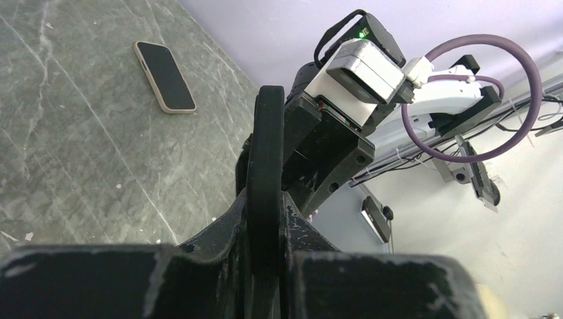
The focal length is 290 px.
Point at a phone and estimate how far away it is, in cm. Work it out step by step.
Pixel: (166, 81)
Endpoints: (148, 42), (181, 113)
Size in pixels = sqrt((181 - 148)^2 + (113 - 42)^2) = 78 px
Physical size ≈ 15.3 cm
Depth = focal length * physical size / size in pixels = 290 * 15.3 / 78 = 56.9 cm
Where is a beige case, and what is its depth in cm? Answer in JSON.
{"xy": [170, 111], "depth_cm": 51.3}
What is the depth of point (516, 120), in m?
0.73
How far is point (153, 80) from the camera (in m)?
0.51
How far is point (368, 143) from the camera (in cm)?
23.7
